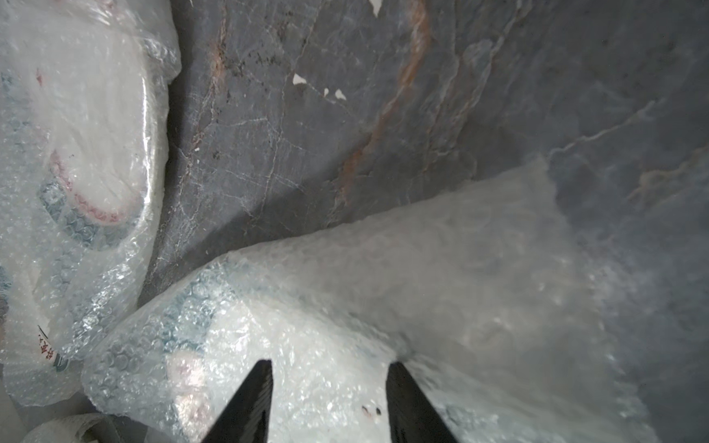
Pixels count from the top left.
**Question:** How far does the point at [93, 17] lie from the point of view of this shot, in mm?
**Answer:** 145 mm.

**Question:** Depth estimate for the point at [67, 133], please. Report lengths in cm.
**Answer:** 18.9 cm.

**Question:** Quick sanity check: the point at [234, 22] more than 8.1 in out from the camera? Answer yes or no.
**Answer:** No.

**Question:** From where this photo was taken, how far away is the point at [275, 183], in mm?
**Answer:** 153 mm.

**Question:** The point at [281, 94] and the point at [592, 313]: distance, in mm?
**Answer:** 163 mm.

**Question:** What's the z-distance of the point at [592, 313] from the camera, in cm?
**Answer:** 11.1 cm.

